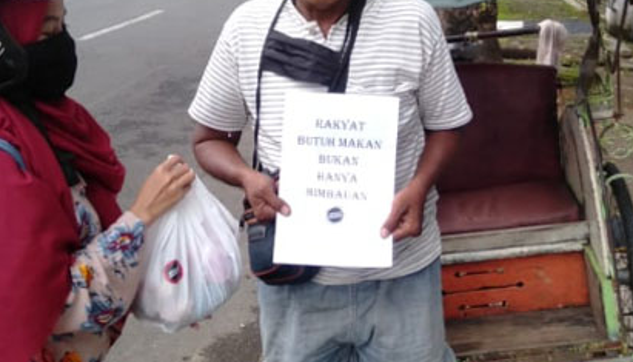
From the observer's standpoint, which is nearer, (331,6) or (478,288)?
(331,6)

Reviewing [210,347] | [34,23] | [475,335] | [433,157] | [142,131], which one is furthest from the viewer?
[142,131]

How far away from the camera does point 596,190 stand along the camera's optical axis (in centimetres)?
344

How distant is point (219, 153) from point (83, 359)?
644 mm

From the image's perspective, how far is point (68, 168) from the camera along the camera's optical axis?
1.99 m

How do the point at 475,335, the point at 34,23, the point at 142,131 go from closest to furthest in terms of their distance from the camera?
the point at 34,23
the point at 475,335
the point at 142,131

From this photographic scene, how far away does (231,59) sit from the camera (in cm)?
231

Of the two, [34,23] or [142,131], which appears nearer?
[34,23]

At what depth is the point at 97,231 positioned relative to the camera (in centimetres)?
208

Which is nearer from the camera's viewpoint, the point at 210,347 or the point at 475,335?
the point at 475,335

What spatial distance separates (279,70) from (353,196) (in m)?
0.35

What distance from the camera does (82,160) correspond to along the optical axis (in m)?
2.05

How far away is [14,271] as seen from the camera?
168cm

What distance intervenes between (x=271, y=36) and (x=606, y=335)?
1.79 meters

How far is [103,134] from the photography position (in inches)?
86.0

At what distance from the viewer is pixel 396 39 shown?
2.19 metres

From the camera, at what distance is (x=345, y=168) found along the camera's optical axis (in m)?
2.18

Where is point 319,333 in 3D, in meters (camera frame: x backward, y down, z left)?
(-2.36, 0.38, -0.01)

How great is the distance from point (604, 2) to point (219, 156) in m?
11.3

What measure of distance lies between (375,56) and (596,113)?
1841 millimetres

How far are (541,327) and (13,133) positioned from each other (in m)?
2.29

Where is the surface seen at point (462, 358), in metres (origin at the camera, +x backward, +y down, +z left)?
(-3.26, 0.61, -0.51)

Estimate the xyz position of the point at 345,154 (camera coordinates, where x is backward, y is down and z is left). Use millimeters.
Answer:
(-2167, -61, -67)
